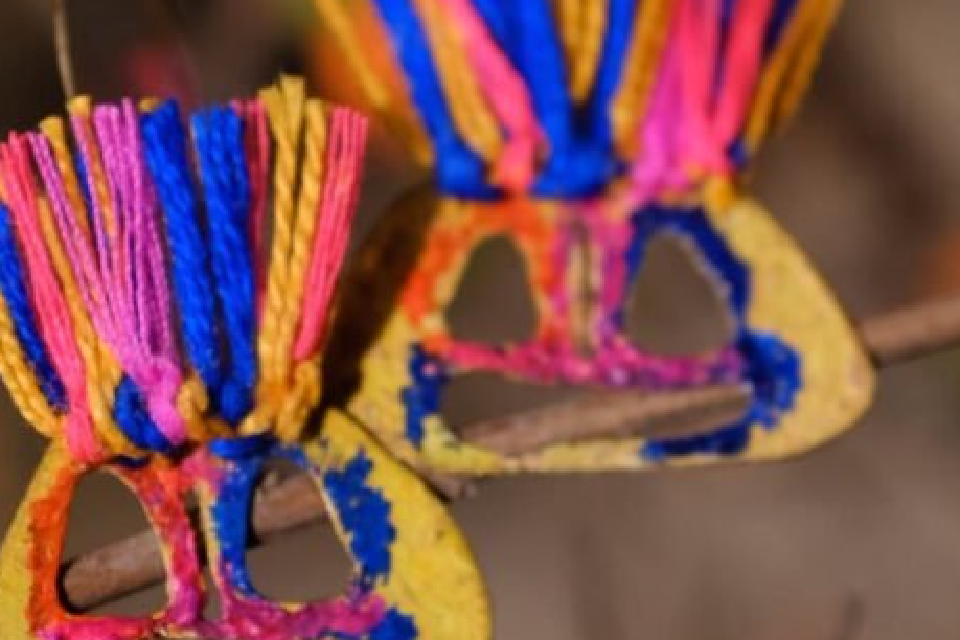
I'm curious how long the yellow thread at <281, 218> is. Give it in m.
0.026m
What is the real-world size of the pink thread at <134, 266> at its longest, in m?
0.028m
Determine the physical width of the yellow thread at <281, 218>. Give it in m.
0.002m
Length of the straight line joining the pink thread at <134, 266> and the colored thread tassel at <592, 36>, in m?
0.049m
